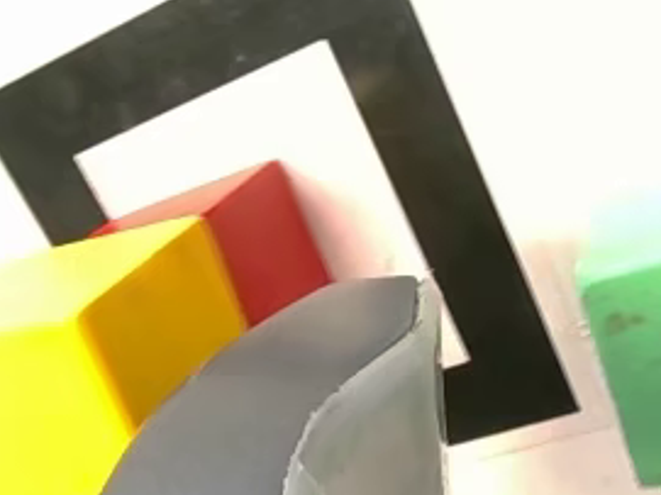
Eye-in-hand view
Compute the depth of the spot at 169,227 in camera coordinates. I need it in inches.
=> 6.1 inches
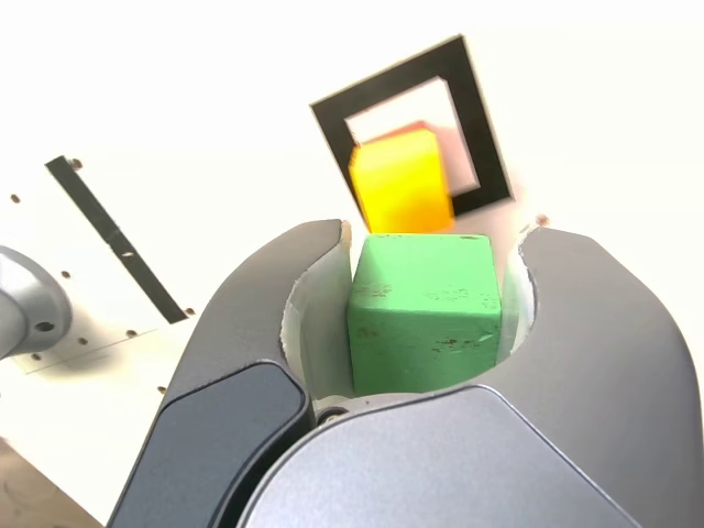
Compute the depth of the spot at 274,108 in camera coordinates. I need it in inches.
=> 10.5 inches
